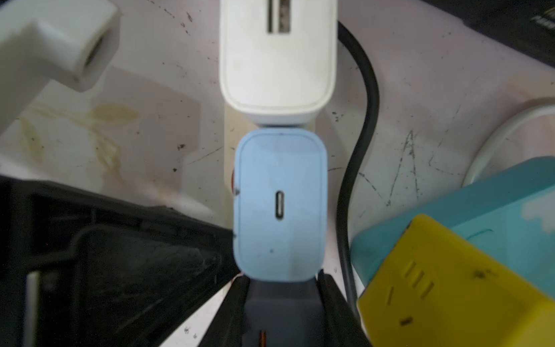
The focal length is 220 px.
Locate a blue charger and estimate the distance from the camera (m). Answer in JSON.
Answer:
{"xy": [280, 203], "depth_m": 0.068}

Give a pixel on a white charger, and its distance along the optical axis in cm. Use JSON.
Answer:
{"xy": [277, 39], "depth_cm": 5.8}

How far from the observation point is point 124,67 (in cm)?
13.0

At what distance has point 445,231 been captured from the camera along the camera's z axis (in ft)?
0.313

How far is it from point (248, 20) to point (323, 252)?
0.213ft

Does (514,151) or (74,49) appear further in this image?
(514,151)

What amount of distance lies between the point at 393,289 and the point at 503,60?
168 mm

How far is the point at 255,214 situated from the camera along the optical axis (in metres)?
0.069

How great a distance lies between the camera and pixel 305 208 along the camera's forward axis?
0.223 ft

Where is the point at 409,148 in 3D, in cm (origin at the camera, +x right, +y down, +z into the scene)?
(8.9, -1.6, 15.0)

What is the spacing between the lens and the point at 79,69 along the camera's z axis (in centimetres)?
8.3

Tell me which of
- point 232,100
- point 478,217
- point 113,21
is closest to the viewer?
point 232,100

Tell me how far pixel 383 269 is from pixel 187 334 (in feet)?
0.409

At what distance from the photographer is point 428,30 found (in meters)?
0.144

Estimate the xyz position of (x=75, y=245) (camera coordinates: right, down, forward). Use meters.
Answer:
(-0.057, 0.019, 0.065)

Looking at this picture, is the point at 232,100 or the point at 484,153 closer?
the point at 232,100

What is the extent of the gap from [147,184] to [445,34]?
215mm

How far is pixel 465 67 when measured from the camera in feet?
0.487

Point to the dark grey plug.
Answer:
[280,310]

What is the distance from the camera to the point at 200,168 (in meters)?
0.139
